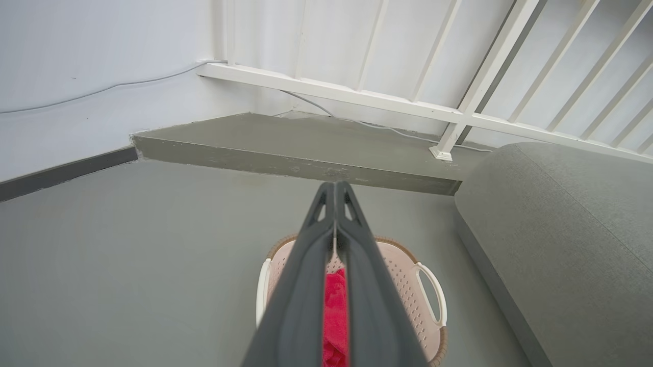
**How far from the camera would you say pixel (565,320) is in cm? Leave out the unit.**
37.3

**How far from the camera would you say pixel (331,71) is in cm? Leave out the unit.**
83.2

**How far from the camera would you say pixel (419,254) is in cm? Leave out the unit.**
63.1

